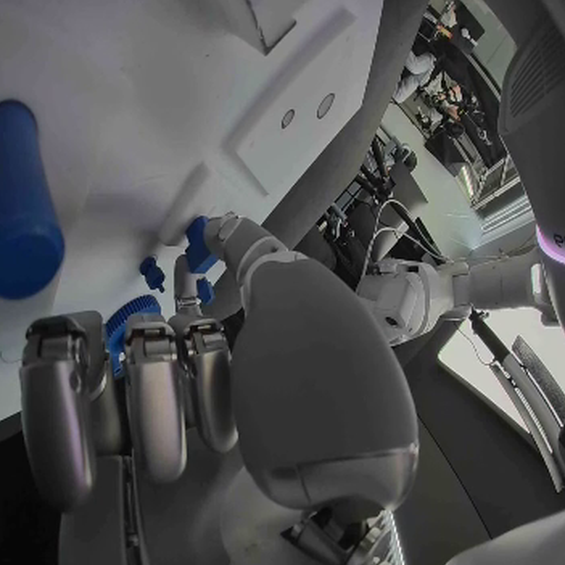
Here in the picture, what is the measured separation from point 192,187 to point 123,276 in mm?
65

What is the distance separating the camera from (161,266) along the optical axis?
0.490 feet

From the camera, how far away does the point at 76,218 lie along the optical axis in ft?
0.18

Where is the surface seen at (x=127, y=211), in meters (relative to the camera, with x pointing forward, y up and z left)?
(0.086, 0.029, 0.075)

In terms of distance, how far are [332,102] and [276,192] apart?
0.316 ft

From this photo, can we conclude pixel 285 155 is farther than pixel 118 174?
Yes

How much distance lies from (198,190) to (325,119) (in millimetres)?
138

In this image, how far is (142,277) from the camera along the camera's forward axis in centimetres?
13.6

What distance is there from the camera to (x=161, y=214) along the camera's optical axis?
0.11 metres

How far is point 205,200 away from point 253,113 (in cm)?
5.3

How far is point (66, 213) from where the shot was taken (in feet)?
0.16

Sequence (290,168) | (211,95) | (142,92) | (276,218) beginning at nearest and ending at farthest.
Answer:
(142,92) → (211,95) → (290,168) → (276,218)

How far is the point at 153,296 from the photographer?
166 millimetres

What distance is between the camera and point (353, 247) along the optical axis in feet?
8.00

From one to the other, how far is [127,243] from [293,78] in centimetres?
12.5

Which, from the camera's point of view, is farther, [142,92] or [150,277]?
[150,277]

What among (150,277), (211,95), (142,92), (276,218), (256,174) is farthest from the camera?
(276,218)

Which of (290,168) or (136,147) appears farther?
(290,168)

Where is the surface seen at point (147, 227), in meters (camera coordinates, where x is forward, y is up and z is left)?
(0.107, 0.027, 0.077)

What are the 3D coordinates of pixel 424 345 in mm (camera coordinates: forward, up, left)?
(2302, -574, -1723)

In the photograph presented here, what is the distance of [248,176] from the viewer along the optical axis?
0.534 feet

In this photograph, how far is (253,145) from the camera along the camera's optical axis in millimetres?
127

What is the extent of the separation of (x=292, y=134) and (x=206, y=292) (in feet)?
0.51
